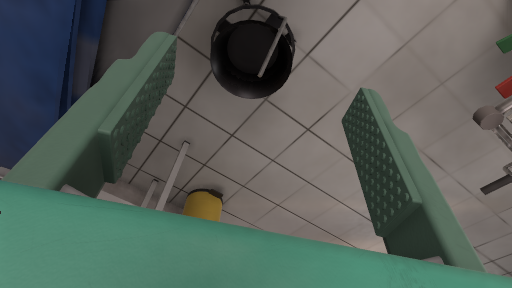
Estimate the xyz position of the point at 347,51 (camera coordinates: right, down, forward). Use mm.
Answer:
(406, -411, 1258)

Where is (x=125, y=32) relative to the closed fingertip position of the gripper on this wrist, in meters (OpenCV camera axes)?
(-0.104, -0.052, 0.071)

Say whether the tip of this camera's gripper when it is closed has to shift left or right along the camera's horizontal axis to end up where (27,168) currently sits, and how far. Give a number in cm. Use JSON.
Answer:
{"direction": "left", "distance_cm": 5.4}

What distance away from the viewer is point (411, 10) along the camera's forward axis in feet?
3.75

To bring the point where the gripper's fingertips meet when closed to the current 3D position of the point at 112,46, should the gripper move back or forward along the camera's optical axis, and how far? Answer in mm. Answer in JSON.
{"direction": "forward", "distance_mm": 78}

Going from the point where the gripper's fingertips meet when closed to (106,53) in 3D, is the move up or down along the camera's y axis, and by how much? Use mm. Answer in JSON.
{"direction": "up", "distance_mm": 39}

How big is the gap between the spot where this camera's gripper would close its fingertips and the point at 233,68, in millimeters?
1124

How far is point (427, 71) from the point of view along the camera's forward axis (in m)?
1.30

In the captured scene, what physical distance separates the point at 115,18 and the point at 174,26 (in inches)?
1.70

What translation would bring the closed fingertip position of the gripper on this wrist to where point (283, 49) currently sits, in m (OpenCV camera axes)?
(0.103, -0.339, 0.972)

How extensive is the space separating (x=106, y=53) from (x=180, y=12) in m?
0.07

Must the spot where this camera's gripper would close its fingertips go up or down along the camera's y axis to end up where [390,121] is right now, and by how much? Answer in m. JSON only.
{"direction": "down", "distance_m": 0.023}

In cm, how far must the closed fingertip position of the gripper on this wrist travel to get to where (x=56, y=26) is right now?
14.4

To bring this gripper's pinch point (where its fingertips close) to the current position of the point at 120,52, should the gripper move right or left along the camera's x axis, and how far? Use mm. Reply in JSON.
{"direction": "left", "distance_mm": 112}

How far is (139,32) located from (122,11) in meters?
0.02

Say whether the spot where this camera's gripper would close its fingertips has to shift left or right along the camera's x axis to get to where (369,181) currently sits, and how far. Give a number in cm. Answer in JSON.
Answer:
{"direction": "right", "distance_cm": 3.9}

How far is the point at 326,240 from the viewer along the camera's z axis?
220.2 cm

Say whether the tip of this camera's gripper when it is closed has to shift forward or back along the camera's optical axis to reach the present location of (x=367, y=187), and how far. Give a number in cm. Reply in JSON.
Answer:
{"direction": "back", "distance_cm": 2.9}

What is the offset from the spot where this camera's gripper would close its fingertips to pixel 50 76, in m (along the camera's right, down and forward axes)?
(-0.152, -0.016, 0.059)

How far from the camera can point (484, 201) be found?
185.3 centimetres
